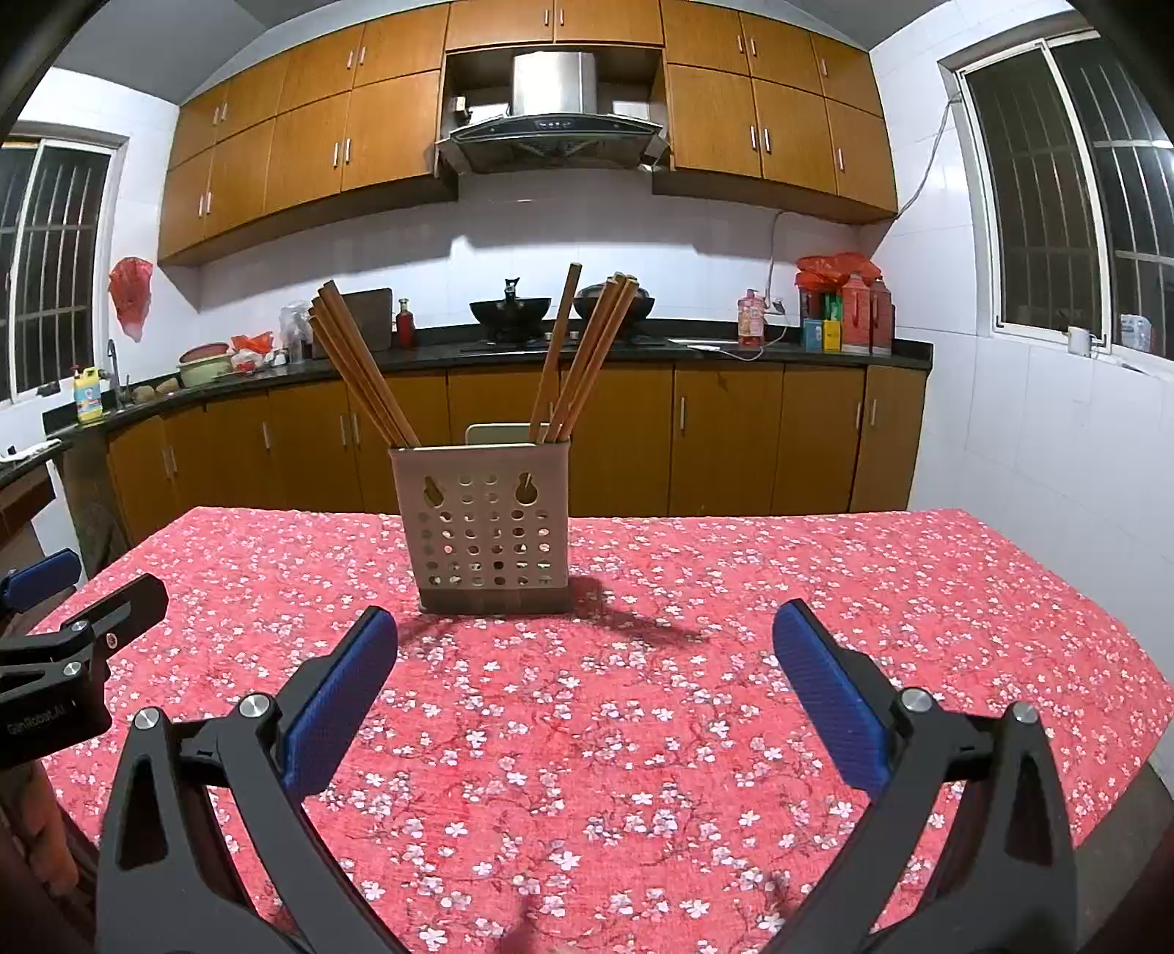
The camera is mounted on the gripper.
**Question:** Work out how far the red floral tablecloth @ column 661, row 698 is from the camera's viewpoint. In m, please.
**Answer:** Estimated at 0.268 meters.

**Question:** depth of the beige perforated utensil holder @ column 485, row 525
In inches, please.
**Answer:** The depth is 13.1 inches.

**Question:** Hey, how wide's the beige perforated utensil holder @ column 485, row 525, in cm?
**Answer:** It measures about 12.7 centimeters.

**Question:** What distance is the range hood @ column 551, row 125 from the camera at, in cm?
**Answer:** Depth: 128.7 centimeters.

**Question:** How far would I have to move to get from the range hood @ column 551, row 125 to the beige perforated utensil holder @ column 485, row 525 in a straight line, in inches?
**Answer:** roughly 64.1 inches

